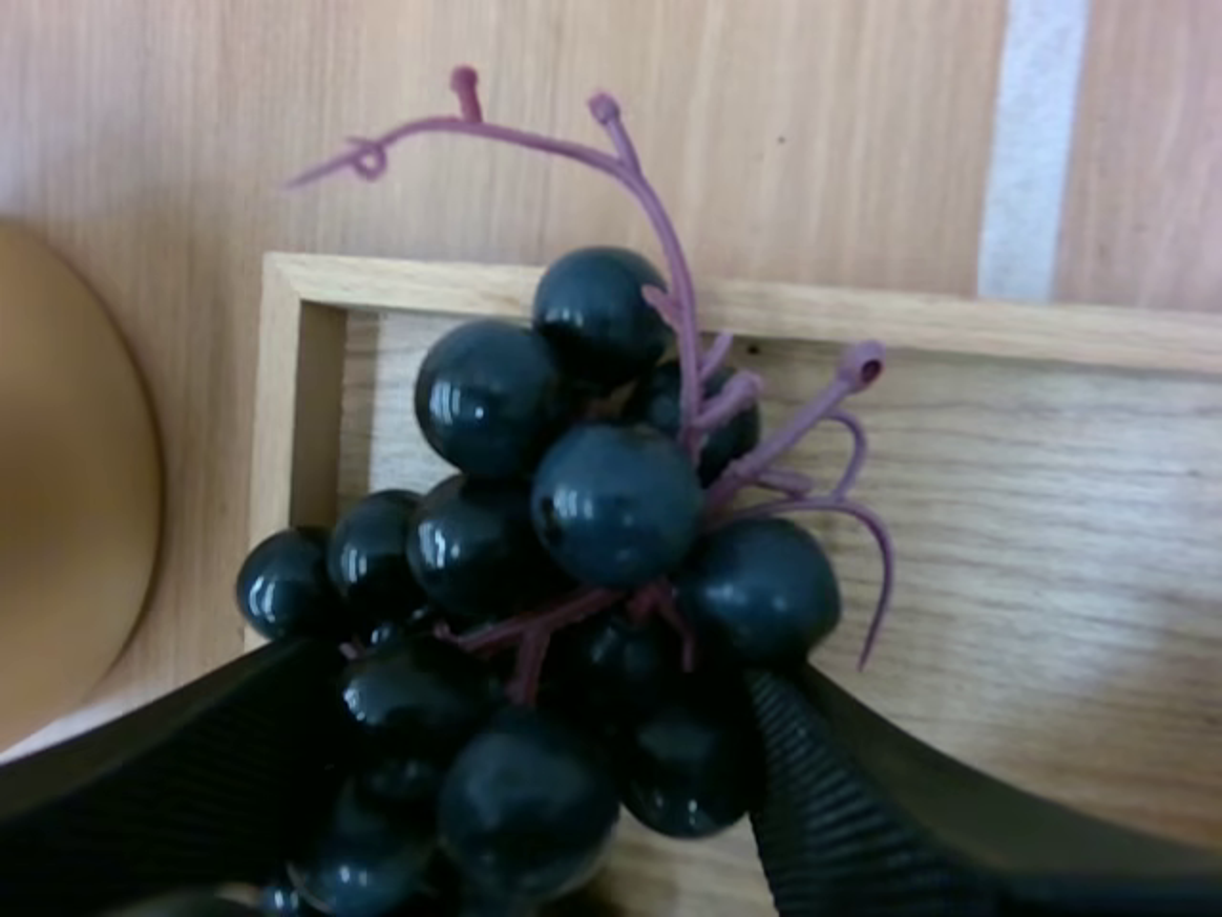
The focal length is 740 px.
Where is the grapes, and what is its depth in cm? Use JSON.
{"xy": [575, 554], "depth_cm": 8.3}
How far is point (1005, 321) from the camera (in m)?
0.102
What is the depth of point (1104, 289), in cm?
11.9
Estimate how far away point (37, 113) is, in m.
0.166
